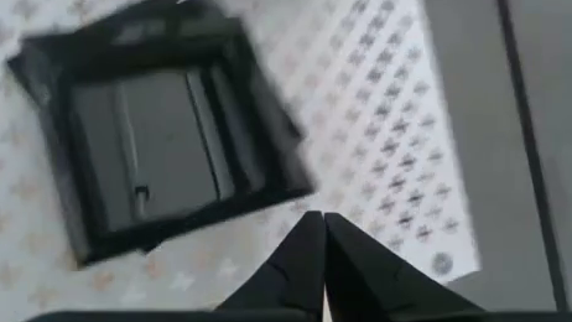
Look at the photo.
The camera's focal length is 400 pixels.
Find the depth of the spot at 504,180.
=> 1606 mm
depth of the spot at 520,190
=> 1633 mm
What is the distance between the camera and the spot at 368,8?
=> 182 mm
How far is the spot at 322,208 from where the picture was taken?
=> 160 mm
More than 400 mm between the camera and the spot at 395,128? Return a boolean.
=> false
Could you work out the distance between the spot at 384,4 and the spot at 395,128?
=> 59 mm
Next: the spot at 384,4 or the spot at 238,247, which is closer to the camera?
=> the spot at 238,247
From the spot at 504,180, how far is the spot at 520,190?
=> 96 mm
